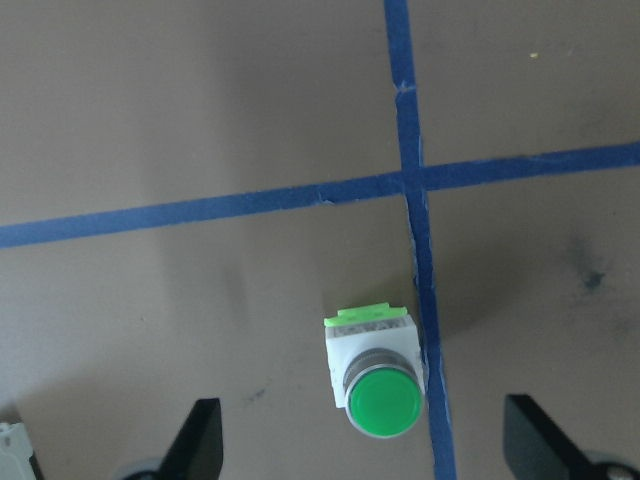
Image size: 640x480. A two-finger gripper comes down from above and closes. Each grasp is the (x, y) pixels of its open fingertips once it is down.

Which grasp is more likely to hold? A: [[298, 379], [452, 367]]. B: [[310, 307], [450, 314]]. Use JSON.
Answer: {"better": "A", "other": "slips"}

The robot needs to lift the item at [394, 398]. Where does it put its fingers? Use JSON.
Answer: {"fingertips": [[351, 270], [396, 443]]}

